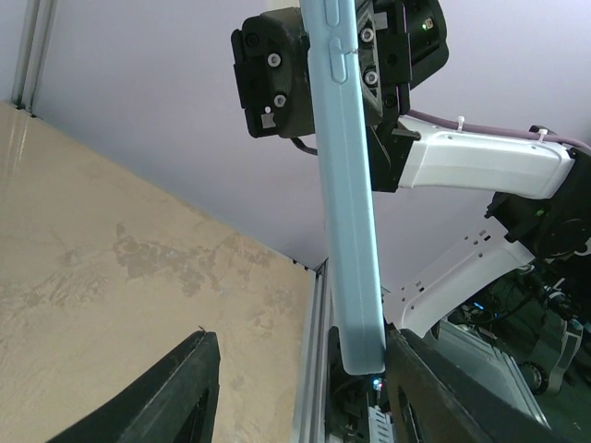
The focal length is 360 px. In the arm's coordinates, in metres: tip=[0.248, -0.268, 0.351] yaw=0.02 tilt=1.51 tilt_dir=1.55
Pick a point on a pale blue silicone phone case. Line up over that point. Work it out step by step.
Pale blue silicone phone case: at (329, 18)
Where the gripper would land: below the image
Gap right in the image ≈ -0.030 m
Gap up in the image ≈ 0.037 m
Image right, in the arm's axes = (cos(yaw), sin(yaw)) = (cos(0.02), sin(0.02)) = (1.000, 0.020)
Image up, in the arm's axes = (-sin(yaw), cos(yaw)) = (-0.020, 1.000)
Move = gap right × image right + gap up × image up = -0.030 × (1.000, 0.020) + 0.037 × (-0.020, 1.000) = (-0.031, 0.036) m
Target = tip + move = (0.248, -0.268) + (-0.031, 0.036) = (0.217, -0.232) m
Distance to move = √((-0.031)² + 0.036²) = 0.048 m
Lined up to begin with (within 0.02 m)? 0.048 ≥ 0.02, so no
